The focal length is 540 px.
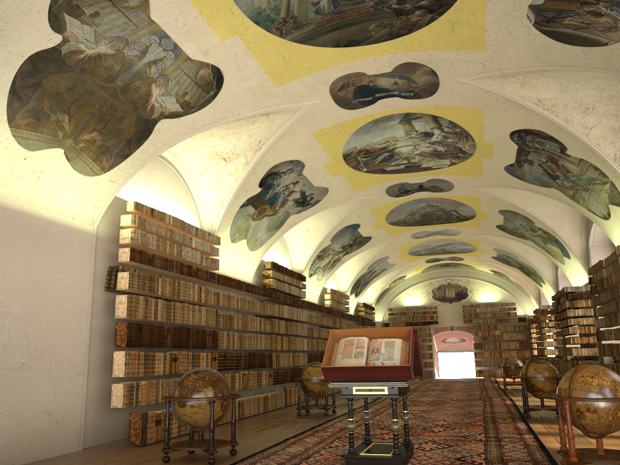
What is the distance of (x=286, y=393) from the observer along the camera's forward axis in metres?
17.5

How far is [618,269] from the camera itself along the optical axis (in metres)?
12.3

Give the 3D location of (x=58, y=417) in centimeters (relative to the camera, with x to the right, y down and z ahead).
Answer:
(-435, 302, 929)

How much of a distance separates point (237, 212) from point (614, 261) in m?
9.72

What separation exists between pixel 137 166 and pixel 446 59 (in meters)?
6.64

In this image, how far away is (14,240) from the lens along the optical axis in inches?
342

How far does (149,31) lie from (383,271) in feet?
83.7

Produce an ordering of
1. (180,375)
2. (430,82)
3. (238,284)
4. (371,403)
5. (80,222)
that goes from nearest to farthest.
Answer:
(80,222)
(430,82)
(180,375)
(238,284)
(371,403)

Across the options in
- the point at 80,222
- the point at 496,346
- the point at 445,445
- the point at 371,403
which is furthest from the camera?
the point at 496,346

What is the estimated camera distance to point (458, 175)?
1788cm

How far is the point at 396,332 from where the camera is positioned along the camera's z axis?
7.86m

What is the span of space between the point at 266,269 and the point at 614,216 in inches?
420

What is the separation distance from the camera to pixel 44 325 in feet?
30.1

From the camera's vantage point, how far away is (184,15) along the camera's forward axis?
8.70 metres

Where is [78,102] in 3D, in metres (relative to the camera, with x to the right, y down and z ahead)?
(-3.87, -2.35, 8.97)

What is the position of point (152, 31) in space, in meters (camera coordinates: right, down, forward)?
(-2.56, -3.44, 8.73)

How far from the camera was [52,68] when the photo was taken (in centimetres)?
822

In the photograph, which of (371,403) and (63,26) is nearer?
(63,26)

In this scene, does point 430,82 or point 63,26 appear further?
point 430,82

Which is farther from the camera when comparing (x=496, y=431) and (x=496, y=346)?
(x=496, y=346)

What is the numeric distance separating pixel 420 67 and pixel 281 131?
3.69 meters

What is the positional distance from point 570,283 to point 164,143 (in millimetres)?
22188

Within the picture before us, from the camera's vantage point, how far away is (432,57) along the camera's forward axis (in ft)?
35.4
